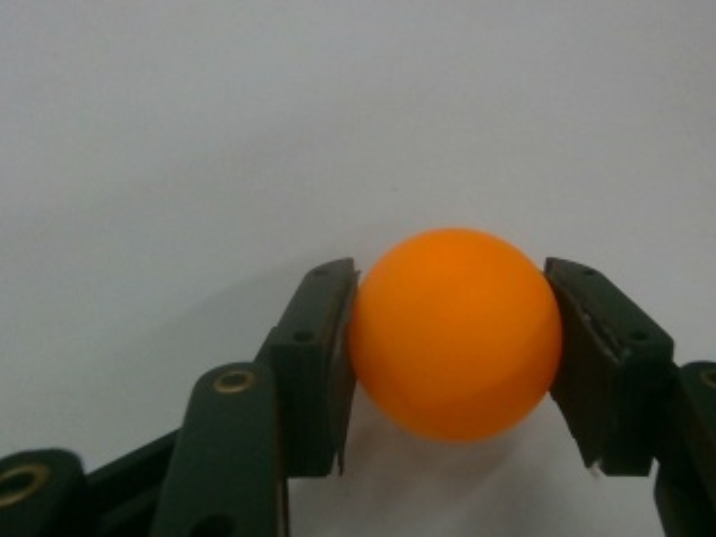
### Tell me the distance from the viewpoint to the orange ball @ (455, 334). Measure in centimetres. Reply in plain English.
The picture puts the orange ball @ (455, 334) at a depth of 6.8 centimeters.

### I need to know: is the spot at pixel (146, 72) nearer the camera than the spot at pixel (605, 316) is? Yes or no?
no

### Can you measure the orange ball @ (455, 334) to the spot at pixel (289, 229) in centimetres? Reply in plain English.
Going straight from the orange ball @ (455, 334) to the spot at pixel (289, 229) covers 7.9 centimeters.

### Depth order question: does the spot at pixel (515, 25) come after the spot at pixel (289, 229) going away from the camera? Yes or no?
yes

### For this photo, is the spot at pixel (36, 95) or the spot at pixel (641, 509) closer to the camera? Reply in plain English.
Between the spot at pixel (36, 95) and the spot at pixel (641, 509), the one more in the foreground is the spot at pixel (641, 509).

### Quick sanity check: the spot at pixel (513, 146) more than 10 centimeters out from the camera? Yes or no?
yes

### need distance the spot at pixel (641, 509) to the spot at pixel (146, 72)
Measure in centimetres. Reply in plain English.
The straight-line distance between the spot at pixel (641, 509) and the spot at pixel (146, 72) is 18.7 centimeters.

